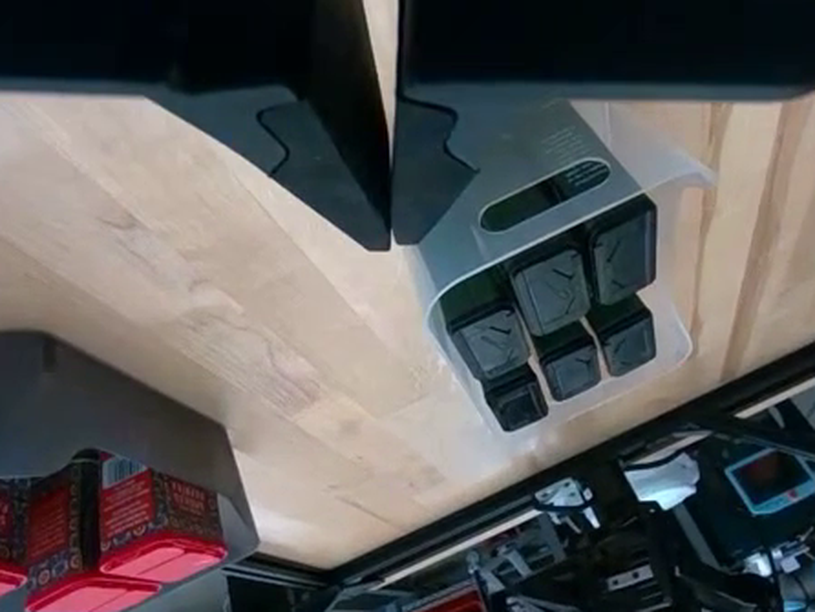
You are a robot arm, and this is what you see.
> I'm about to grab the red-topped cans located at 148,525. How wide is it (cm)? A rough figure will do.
7 cm
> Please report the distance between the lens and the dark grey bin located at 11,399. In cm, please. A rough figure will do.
25 cm
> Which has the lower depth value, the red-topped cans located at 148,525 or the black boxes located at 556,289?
the black boxes
